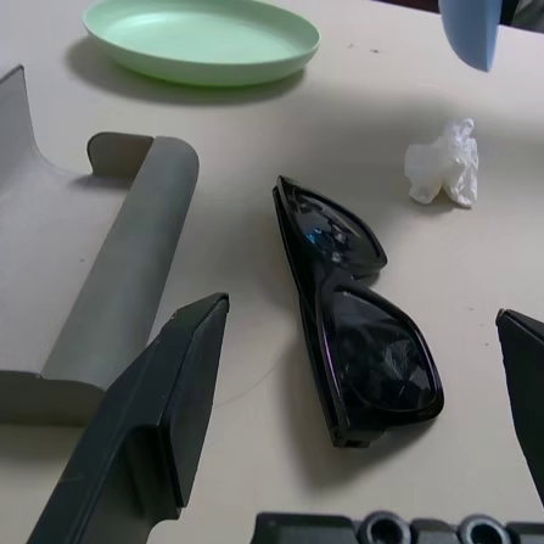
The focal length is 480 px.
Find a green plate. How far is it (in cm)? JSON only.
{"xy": [219, 43], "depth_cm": 43.4}
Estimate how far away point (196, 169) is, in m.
0.26
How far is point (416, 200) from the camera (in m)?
0.29
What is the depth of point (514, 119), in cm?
40.2
